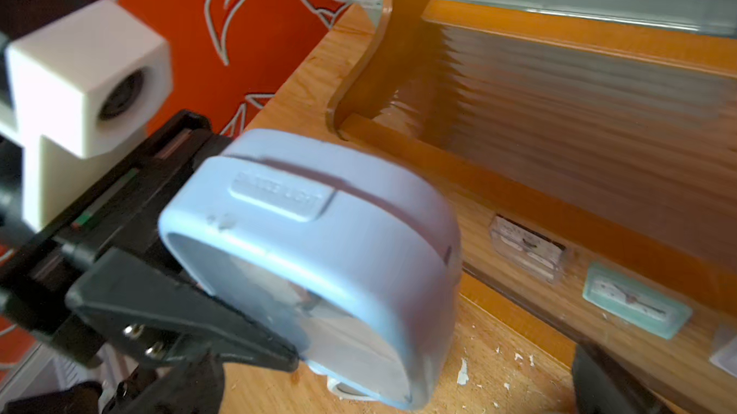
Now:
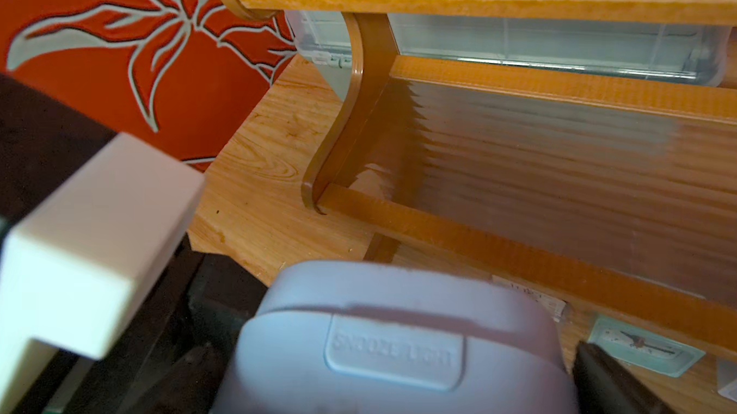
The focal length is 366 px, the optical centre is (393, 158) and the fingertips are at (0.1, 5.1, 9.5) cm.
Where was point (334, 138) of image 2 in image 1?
[359, 71]
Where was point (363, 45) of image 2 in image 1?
out of view
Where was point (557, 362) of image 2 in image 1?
[426, 235]
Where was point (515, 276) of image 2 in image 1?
[518, 217]
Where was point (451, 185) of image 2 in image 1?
[482, 133]
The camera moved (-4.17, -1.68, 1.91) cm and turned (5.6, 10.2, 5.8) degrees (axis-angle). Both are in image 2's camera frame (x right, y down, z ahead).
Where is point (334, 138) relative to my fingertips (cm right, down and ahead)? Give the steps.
Same point in image 1: (359, 71)
Lens distortion: small
Without the rotation = (359, 71) rotated by (-5.6, -10.2, -5.8) degrees = (286, 113)
Disparity in x = 286 − 334 = -48 px
Pixels from centre = 286 − 393 = -107 px
Depth = (focal length × move right − pixels from centre × move ahead) ÷ disparity = (366 × (-4.17) − (-107) × 1.91) ÷ (-48) = (-1526.22 − (-204.37)) ÷ (-48) = -1321.85 ÷ (-48) = 27.5 cm
Right of the camera = (x − centre x) × depth ÷ focal length = (334 − 393) × 27.5 ÷ 366 = -4.4 cm
Down from the camera = (y − centre y) × depth ÷ focal length = (138 − 158) × 27.5 ÷ 366 = -1.5 cm
From the fingertips = (right, down, depth) − fingertips = (-4.4, -1.5, 27.5) − (0.1, 5.1, 9.5) = (-4.5, -6.6, 18.0) cm
Would closing now pinch that exact spot? no
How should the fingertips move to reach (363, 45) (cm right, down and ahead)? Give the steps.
Same point in image 1: out of view, so can't triangulate
Depth ≈ 27.8 cm
Right of the camera ≈ -2.3 cm
Down from the camera ≈ -7.9 cm
From the fingertips = (right, down, depth) − fingertips = (-2.3, -7.9, 27.8) − (0.1, 5.1, 9.5) = (-2.4, -13.0, 18.3) cm
Would closing now pinch that exact spot? no
